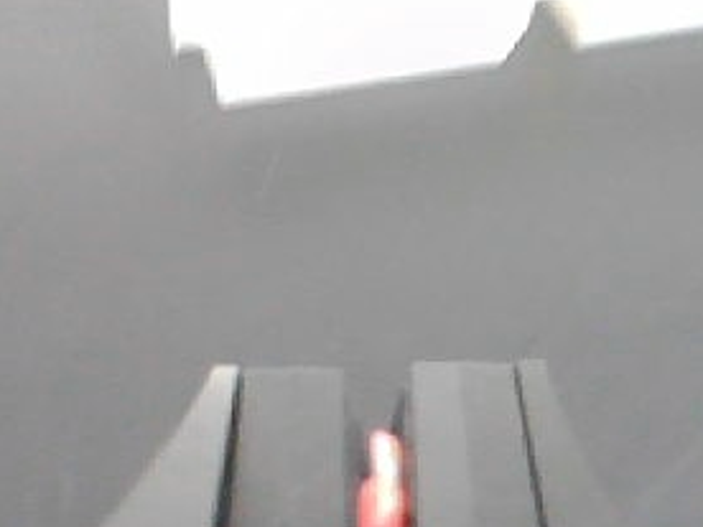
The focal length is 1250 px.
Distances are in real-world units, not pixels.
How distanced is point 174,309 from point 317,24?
0.132 meters

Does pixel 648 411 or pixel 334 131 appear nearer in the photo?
pixel 648 411

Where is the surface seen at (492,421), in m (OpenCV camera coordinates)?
(0.012, 0.013, 0.104)

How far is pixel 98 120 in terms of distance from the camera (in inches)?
20.68

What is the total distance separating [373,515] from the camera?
0.097 metres

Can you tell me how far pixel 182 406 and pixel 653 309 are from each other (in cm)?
17.4

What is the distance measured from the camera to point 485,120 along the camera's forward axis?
0.533m

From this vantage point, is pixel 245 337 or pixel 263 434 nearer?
pixel 263 434

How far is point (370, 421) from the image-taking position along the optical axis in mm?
428

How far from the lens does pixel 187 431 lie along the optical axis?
0.345 ft

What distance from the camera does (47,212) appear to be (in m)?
0.488

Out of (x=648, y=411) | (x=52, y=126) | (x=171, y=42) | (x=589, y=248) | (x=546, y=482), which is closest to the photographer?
(x=546, y=482)

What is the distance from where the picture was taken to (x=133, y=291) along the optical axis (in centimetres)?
46.3

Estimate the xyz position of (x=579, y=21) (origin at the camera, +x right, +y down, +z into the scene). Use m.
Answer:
(0.102, -0.108, 0.551)

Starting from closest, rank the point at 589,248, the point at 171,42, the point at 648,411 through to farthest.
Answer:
the point at 648,411 < the point at 589,248 < the point at 171,42

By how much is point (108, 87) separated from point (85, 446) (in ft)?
0.601

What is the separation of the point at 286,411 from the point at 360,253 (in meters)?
0.373

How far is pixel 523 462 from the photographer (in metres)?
0.099

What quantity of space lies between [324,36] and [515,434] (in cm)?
42.1

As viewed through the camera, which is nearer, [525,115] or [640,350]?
[640,350]

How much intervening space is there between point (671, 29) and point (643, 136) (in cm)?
7.4

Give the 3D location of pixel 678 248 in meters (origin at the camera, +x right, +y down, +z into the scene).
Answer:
(0.127, -0.006, 0.486)

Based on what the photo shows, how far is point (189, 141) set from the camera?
518 millimetres
